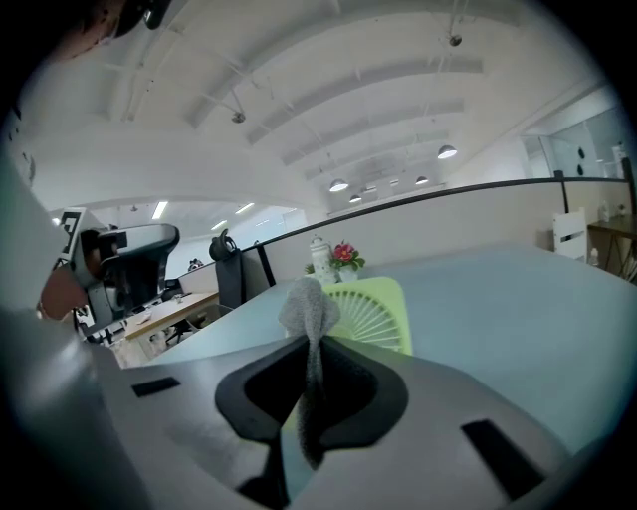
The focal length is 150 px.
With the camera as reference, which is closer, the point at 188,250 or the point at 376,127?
the point at 376,127

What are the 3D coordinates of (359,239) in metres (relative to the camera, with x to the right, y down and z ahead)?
(0.181, -0.089, 0.638)

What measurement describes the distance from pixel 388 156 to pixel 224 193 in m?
5.293

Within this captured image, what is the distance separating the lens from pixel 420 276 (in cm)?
39.6

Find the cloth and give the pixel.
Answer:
[305,304]

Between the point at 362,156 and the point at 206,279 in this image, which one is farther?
the point at 362,156

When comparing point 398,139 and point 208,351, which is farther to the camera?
point 398,139

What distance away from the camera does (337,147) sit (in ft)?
12.592

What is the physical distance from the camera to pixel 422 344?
0.585 feet

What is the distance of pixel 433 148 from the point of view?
3600mm

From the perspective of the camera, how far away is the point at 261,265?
2.929 ft

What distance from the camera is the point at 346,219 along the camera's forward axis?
0.643 meters

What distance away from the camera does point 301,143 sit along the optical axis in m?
3.546

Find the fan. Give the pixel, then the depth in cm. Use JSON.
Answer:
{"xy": [373, 309], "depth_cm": 13.9}

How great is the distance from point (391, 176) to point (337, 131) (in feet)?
9.455

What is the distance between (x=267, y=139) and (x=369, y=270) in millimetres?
4030

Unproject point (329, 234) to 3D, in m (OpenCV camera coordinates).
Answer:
(0.053, -0.117, 0.688)

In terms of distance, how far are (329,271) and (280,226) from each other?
205.64 inches

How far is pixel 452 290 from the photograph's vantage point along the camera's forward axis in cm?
27.1
